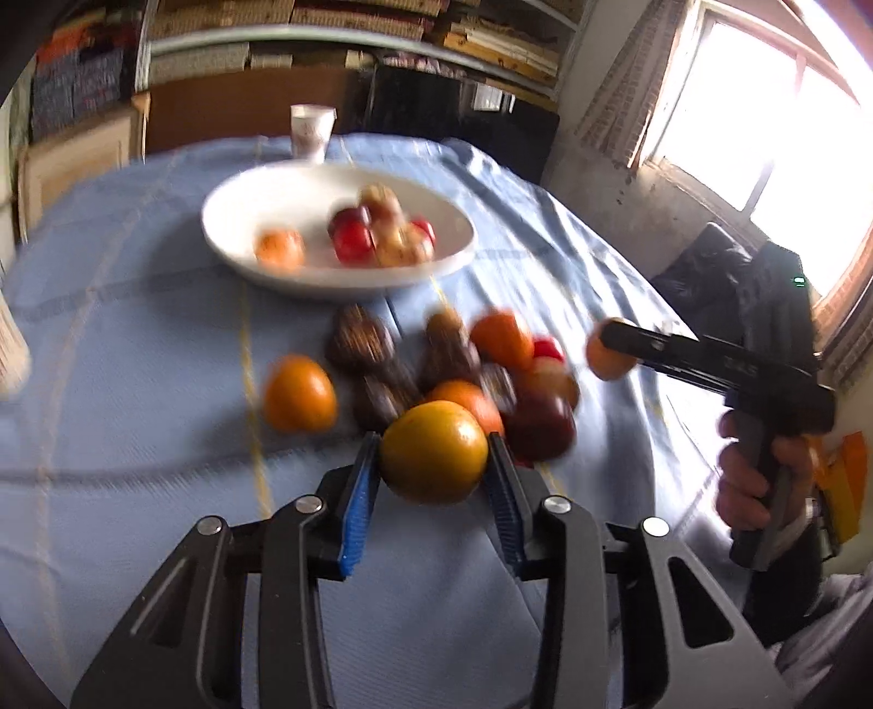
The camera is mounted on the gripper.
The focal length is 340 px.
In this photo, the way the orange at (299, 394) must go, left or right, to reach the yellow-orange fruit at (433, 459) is right.
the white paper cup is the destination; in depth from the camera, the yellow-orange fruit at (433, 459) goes farther
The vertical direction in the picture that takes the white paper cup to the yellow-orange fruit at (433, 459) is down.
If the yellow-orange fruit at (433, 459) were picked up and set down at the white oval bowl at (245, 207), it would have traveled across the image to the left.
